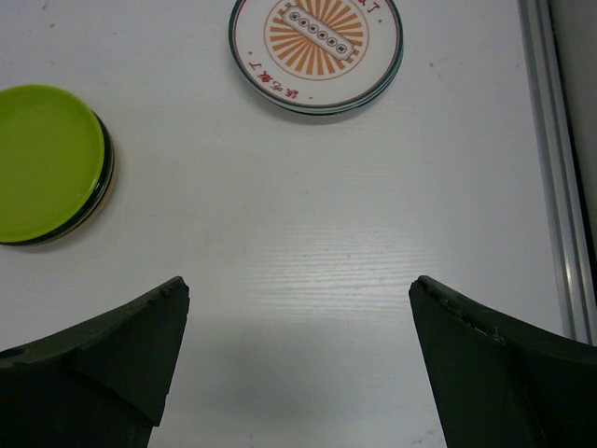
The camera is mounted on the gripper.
Along the approach vector, what's the offset from the TCP to the lime green plate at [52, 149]? A rough figure will do.
Answer: Approx. 21cm.
Looking at the image, how far left or right of the fingertips is the lime green plate? A rough figure will do.
Answer: Left by 24cm.
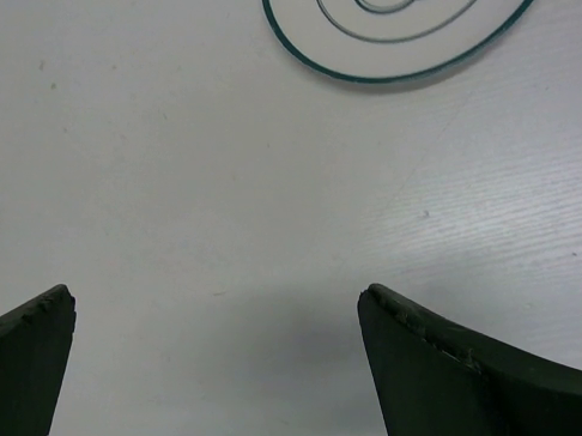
Along the approach vector, what's the offset from the TCP to the plate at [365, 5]? A rough figure will do.
Answer: Approx. 22cm.
Looking at the image, how far left or right of the fingertips is the plate? A rough figure will do.
Answer: Right by 10cm.
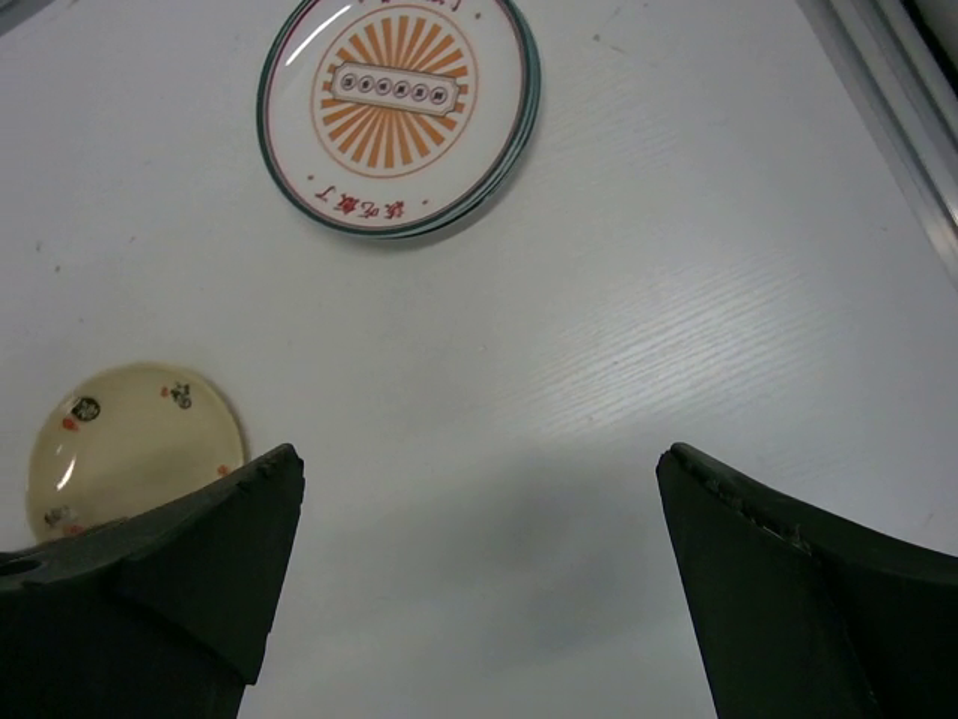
Along the approach vector, what's the offset from the TCP to the plate at [141, 435]? A rough figure will do.
Answer: Approx. 15cm.
Looking at the image, how far left or right of the fingertips is the plate at [141, 435]? A rough figure will do.
Answer: Left by 24cm.
